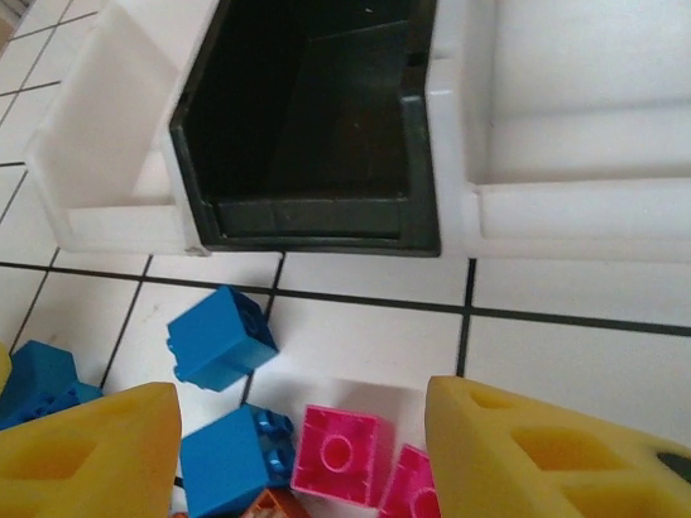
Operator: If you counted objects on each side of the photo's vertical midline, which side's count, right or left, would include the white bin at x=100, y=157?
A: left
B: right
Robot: A
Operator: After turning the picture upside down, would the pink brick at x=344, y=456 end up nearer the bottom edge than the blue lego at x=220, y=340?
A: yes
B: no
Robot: B
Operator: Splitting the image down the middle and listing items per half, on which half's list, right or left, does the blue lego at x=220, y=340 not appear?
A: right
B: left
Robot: A
